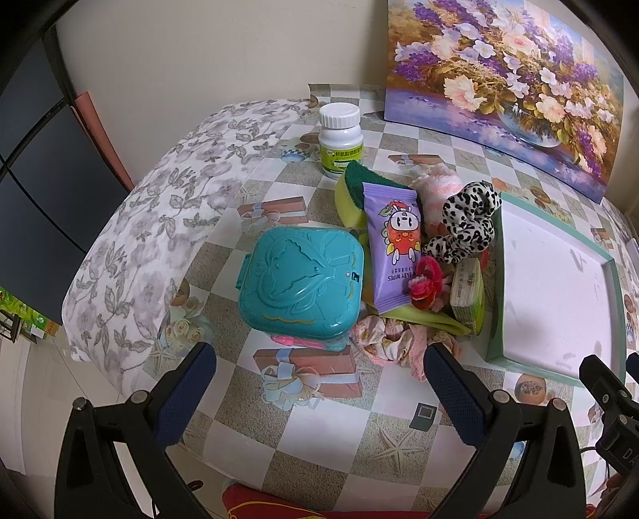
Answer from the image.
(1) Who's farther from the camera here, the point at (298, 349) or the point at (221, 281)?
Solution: point at (221, 281)
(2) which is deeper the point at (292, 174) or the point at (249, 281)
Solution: point at (292, 174)
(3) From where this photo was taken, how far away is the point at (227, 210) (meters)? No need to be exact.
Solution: 0.33
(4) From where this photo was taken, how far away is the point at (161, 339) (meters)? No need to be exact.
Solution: 0.24
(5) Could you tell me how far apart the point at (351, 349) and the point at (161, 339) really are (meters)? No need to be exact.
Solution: 0.22
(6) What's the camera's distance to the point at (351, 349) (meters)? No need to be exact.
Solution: 0.22
